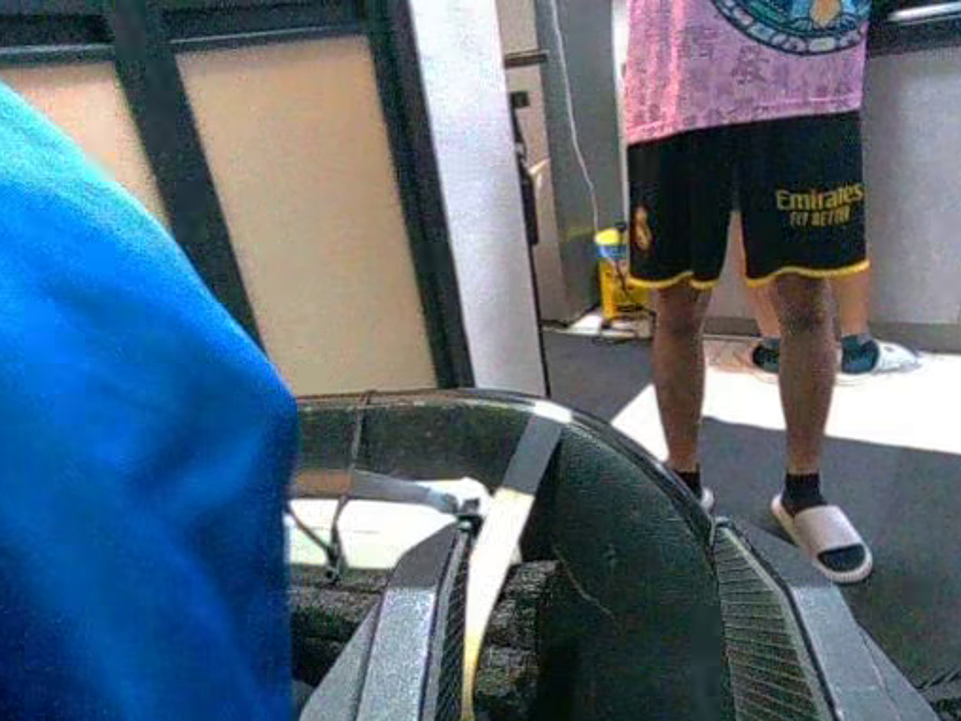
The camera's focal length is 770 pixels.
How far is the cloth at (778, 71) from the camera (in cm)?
98.9
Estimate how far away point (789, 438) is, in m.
1.263
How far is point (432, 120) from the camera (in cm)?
100.6
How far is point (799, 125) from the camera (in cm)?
100.2
